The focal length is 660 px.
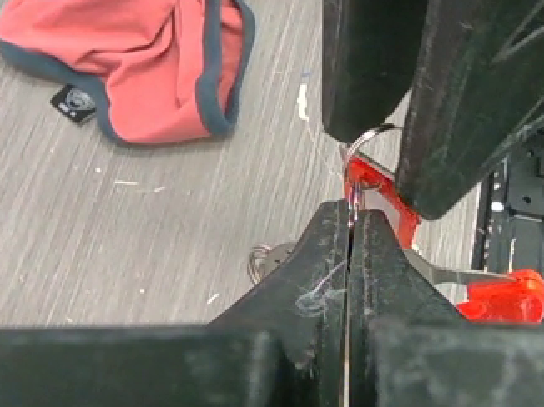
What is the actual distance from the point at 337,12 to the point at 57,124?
17.62 inches

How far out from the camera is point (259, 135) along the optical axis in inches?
20.39

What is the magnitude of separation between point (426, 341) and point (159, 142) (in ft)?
1.62

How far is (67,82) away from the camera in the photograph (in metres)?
0.54

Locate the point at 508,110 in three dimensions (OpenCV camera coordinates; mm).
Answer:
(44, -17, 116)

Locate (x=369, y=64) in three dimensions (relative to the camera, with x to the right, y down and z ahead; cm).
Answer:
(2.0, -2.9, 13.3)

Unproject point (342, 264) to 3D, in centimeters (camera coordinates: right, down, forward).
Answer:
(1.2, 1.0, 10.8)

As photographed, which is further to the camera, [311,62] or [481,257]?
[311,62]

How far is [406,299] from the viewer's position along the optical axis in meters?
0.09

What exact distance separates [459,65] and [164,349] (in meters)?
0.08

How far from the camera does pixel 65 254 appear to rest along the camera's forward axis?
0.49 m

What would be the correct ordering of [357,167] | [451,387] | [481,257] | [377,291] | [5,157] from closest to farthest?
1. [451,387]
2. [377,291]
3. [357,167]
4. [481,257]
5. [5,157]

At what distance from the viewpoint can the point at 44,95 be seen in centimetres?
54.7

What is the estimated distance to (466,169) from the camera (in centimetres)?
12.2

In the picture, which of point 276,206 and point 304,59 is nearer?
point 276,206

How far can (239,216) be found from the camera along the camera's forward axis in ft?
1.62

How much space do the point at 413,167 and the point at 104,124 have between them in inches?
16.93

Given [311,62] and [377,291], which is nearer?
[377,291]

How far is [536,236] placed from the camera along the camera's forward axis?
18.39 inches

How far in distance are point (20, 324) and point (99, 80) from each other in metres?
0.19

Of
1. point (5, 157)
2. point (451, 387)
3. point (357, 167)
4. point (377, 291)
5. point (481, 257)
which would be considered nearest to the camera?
point (451, 387)

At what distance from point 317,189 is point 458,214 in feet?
0.35

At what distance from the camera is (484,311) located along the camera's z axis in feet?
0.62
